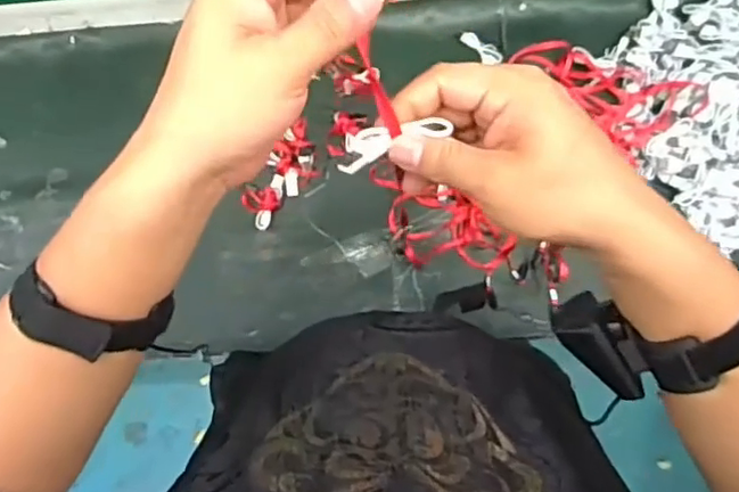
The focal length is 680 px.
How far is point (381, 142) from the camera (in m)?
0.345
